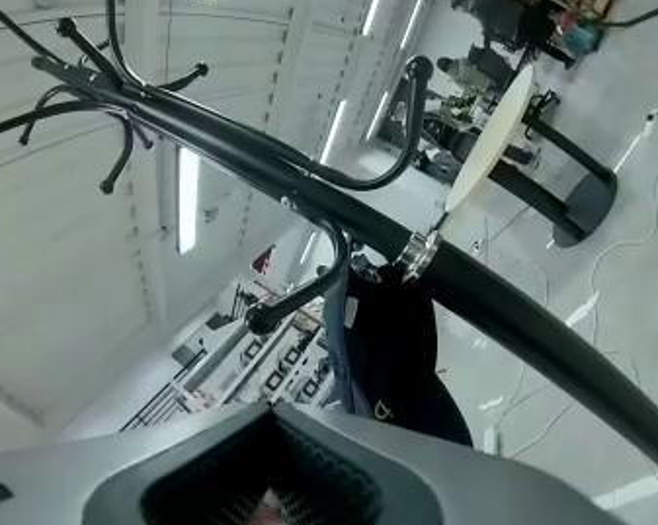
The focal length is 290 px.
extra camera distance the spot at column 297, row 80 compared to the spot at column 55, row 321: 1.5 m.
the spot at column 186, row 67 depth (from camera): 1.8 m.
the spot at column 41, row 434 distance from lens: 1.9 m.
the spot at column 22, row 369 distance to camera: 1.6 m.
depth to the spot at column 305, row 363: 3.4 m.
the spot at column 344, row 6 distance to camera: 3.2 m.
point-to-point distance the spot at column 22, row 369–the spot at column 41, row 434: 1.0 m.
